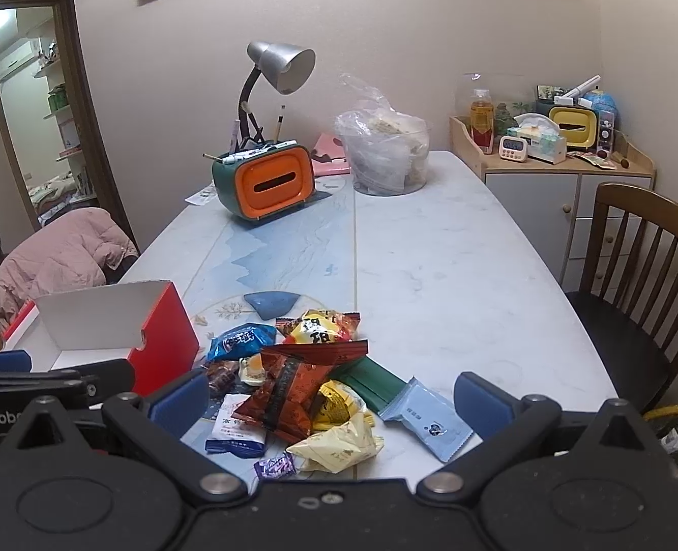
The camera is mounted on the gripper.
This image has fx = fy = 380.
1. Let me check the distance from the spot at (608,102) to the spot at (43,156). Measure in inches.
Approximately 159.4 inches.
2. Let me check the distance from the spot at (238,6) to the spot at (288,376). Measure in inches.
Approximately 45.0 inches.
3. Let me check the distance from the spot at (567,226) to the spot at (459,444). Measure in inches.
Approximately 34.1 inches.
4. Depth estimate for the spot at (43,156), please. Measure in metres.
Approximately 2.611 metres.
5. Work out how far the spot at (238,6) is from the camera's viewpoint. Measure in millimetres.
Approximately 938 millimetres.
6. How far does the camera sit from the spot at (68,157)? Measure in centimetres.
Approximately 254.3 centimetres.
